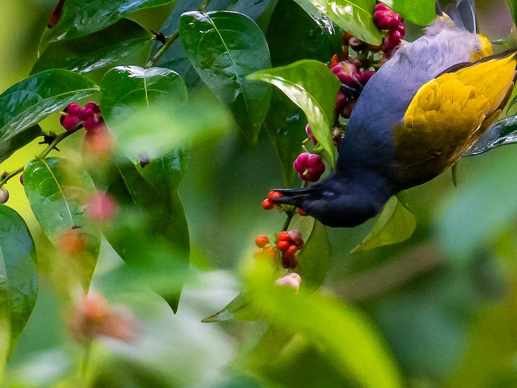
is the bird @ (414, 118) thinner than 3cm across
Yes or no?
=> No
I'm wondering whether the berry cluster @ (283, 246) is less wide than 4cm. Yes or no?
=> Yes
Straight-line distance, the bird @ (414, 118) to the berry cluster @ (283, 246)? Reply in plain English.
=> The actual distance between the bird @ (414, 118) and the berry cluster @ (283, 246) is close to 9.8cm.
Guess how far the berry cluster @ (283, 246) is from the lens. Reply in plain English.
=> The camera sees the berry cluster @ (283, 246) at a depth of 43.1cm.
